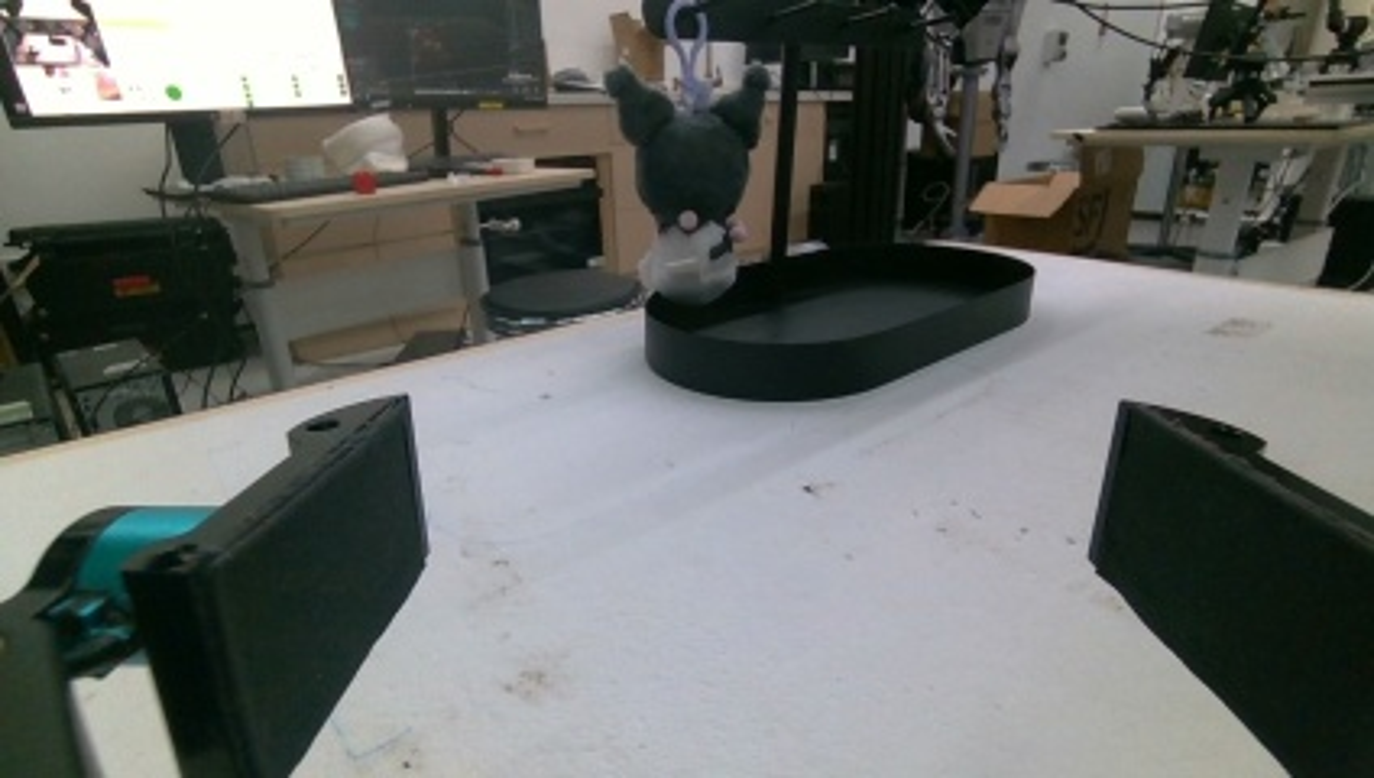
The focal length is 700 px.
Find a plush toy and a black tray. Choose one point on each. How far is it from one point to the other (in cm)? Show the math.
Plush toy: pixel (695, 141), depth: about 36.3 cm
Black tray: pixel (831, 319), depth: about 46.3 cm
Difference in the image plane: about 12.3 cm
Depth difference = 46.3 - 36.3 = 10.0 cm
Distance = sqrt(difference in the image plane^2 + depth difference^2) = sqrt(12.3^2 + 10.0^2) = 15.9 cm
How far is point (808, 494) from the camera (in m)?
0.257
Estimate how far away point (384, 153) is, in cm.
165.3
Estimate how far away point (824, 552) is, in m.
0.223
